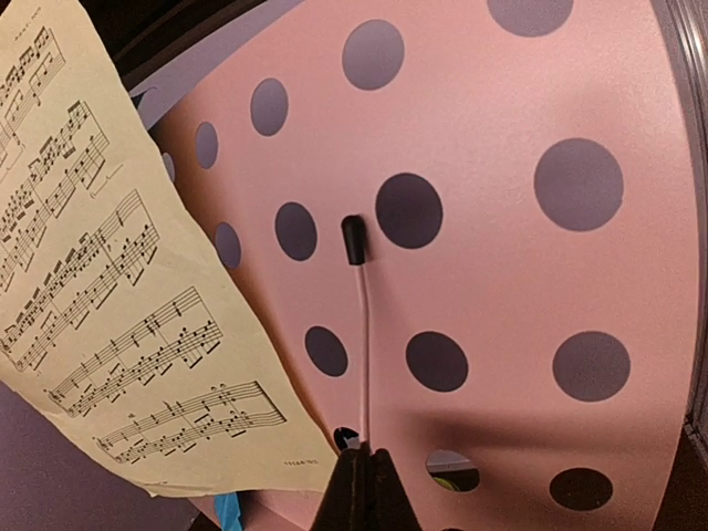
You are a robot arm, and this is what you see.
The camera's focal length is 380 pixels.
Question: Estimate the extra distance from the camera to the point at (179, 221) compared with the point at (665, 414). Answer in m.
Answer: 0.069 m

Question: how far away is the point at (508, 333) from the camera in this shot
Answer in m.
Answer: 0.089 m

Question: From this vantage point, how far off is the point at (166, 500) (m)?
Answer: 0.718 m

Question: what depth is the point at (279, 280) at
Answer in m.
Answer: 0.135 m

